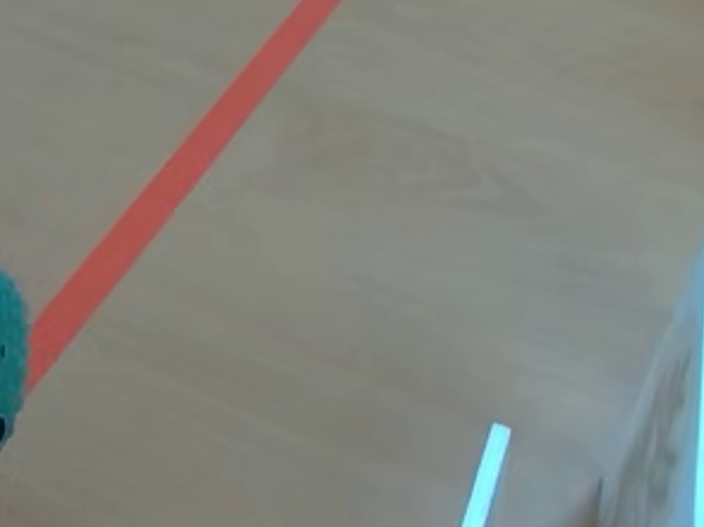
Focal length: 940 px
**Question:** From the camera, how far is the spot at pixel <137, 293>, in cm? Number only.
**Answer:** 42.0

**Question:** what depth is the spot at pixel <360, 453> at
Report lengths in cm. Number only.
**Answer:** 36.6

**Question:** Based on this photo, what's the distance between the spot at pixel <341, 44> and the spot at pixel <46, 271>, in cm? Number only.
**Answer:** 19.4

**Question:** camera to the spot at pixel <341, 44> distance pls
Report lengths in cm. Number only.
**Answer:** 51.4

